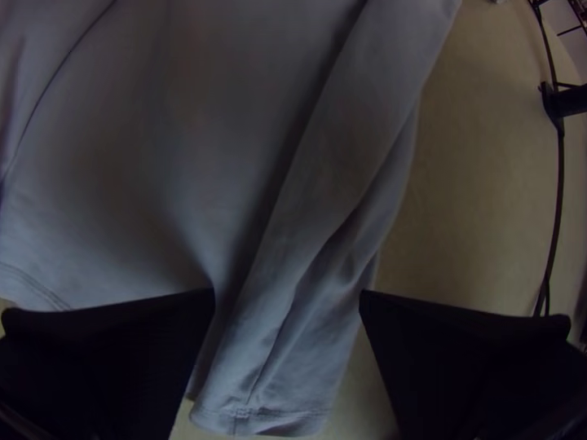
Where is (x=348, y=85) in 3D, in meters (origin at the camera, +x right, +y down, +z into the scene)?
(0.028, -0.069, 0.130)

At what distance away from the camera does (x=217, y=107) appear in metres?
0.121

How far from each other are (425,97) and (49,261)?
22.7cm

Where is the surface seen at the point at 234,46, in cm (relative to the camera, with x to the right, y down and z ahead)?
(-3.0, -8.9, 12.2)

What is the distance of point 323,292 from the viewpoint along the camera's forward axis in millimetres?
127

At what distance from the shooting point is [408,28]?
13.7 cm

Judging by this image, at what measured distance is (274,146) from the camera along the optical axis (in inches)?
4.99

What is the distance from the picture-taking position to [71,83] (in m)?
0.099

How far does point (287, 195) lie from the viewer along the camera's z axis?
126 millimetres

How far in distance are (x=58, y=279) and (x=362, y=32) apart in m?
0.211

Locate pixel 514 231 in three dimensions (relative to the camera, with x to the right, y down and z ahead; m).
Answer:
(0.166, 0.008, 0.163)

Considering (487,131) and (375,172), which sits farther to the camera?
(487,131)

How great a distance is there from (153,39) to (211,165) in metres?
0.078

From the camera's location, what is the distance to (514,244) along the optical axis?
6.43 inches

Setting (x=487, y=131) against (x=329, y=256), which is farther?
(x=487, y=131)

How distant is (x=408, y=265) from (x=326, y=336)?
5.7cm

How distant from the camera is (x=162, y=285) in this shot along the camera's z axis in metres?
0.117

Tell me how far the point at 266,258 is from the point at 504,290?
0.581 feet

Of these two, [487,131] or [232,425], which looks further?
[487,131]

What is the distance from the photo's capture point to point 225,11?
0.120 m

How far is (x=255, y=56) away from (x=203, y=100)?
3.5 centimetres
